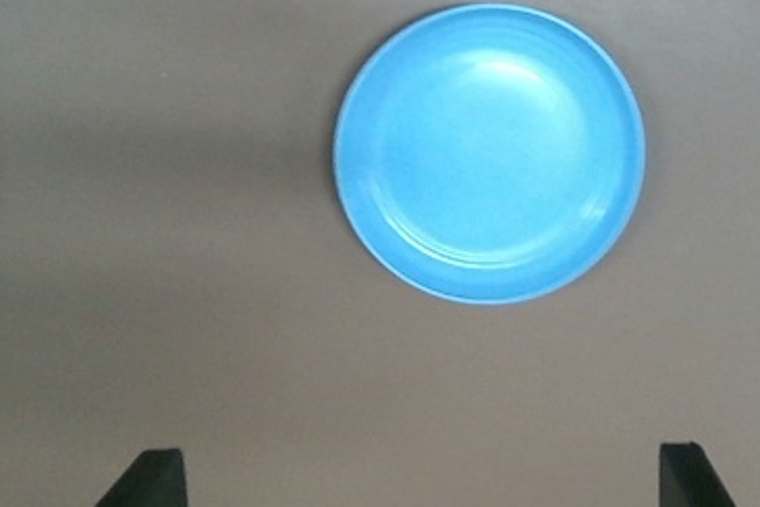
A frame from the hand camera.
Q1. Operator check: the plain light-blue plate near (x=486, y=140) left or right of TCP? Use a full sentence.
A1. In this image, the plain light-blue plate near (x=486, y=140) sits on the gripper's right.

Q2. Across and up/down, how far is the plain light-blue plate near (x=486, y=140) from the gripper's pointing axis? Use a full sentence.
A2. It's 0.8 in right and 1.3 in up in the gripper's frame.

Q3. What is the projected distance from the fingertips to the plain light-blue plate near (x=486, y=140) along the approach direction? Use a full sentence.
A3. Counting only the direction the gripper points, the plain light-blue plate near (x=486, y=140) is ahead of the jaw tips by 14.7 in.

